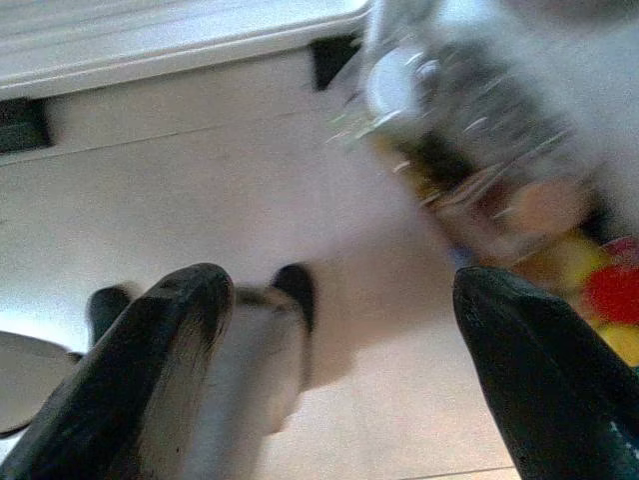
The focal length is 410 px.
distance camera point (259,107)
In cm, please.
The camera is 61.9 cm from point (259,107).

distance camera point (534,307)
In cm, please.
The camera is 7.2 cm from point (534,307).

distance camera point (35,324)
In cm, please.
The camera is 62.7 cm from point (35,324).

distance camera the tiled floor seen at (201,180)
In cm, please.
The camera is 62.9 cm from the tiled floor seen at (201,180).

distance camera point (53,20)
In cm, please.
The camera is 54.9 cm from point (53,20).

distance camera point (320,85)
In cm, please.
The camera is 61.3 cm from point (320,85).

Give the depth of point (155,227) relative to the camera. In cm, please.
About 62.9 cm.

